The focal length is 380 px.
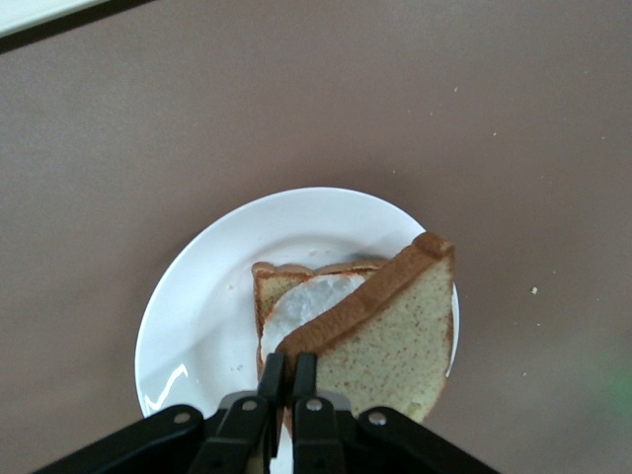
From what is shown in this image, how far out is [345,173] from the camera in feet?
0.901

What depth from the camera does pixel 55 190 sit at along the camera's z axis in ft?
0.731

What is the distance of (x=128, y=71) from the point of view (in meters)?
0.222

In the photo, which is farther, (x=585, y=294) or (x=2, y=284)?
(x=585, y=294)

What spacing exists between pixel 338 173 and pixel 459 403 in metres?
0.242

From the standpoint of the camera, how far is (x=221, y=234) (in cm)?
22.9

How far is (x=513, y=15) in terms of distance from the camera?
289 millimetres

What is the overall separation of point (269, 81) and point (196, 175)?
0.077m

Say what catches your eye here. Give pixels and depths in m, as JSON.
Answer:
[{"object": "egg slice", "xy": [307, 301], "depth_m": 0.234}, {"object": "bread slice", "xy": [395, 341], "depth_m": 0.177}, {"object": "plate", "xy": [189, 326], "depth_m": 0.237}]

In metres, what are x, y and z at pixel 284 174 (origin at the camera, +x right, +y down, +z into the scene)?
(-0.023, -0.044, 0.262)

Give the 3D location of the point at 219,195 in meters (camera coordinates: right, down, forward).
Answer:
(-0.065, -0.029, 0.251)

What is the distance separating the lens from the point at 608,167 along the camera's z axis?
1.139 ft

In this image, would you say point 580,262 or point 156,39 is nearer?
point 156,39

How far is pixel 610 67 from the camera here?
325 mm

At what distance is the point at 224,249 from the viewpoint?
23.5cm

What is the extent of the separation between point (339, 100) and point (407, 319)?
159mm

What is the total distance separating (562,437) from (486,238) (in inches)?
10.17

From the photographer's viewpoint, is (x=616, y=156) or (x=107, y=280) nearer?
(x=107, y=280)
